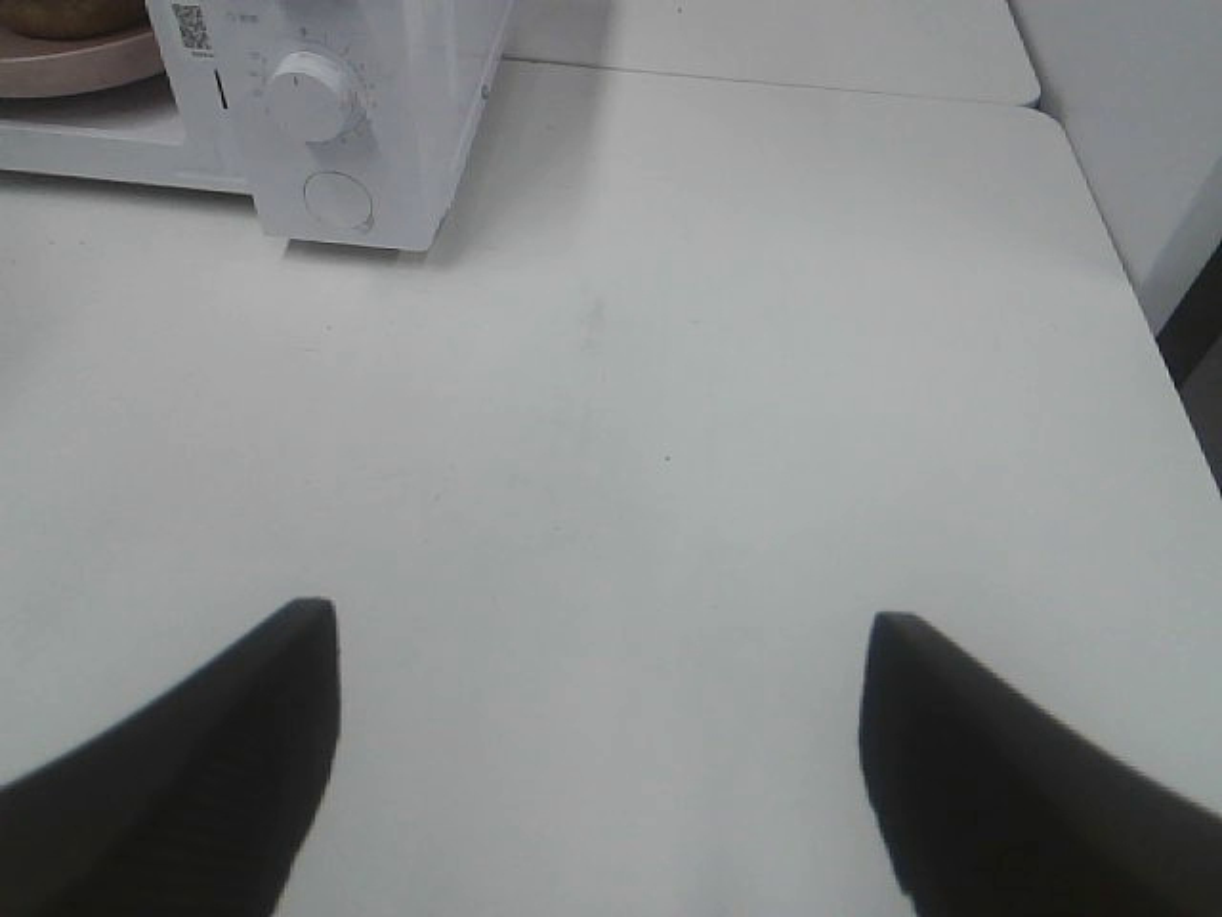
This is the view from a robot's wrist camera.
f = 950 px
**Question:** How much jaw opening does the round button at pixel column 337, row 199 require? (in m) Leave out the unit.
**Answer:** 0.034

